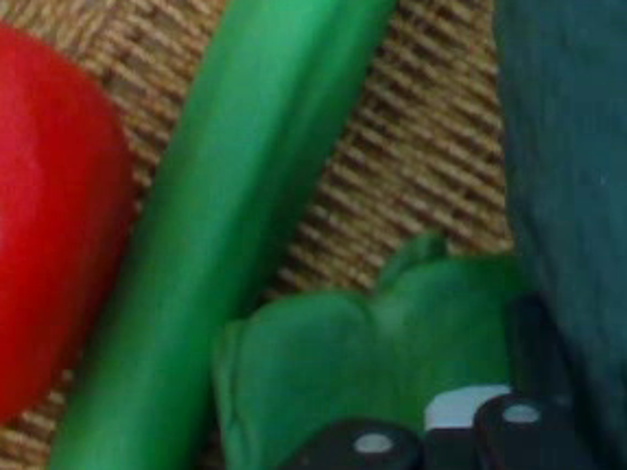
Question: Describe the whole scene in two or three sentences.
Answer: Several vegetable-like objects lie close together on a brown surface, including a red one at the left, a long green one, a lumpy green one that looks like a bell pepper, and a large dark green one at the right. Dark gripper-like parts with light round spots show at the bottom edge.

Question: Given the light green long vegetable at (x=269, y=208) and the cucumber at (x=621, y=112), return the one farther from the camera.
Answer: the light green long vegetable

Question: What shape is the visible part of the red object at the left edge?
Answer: It has a smooth, rounded, bulging shape.

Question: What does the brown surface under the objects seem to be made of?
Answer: Woven natural fibre, like wicker

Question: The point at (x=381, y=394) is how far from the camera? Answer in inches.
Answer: 8.4 inches

